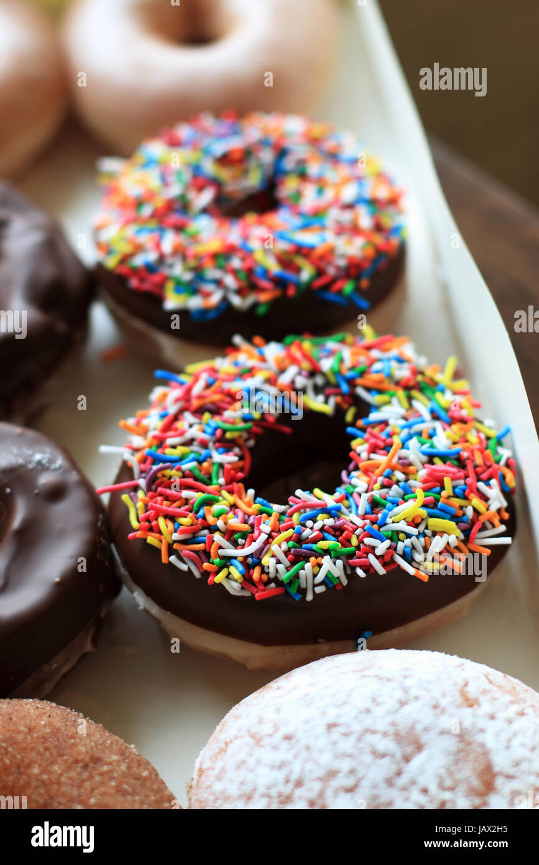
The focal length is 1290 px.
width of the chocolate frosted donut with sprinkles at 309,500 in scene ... 9 centimetres.
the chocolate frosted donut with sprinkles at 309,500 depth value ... 28 centimetres.
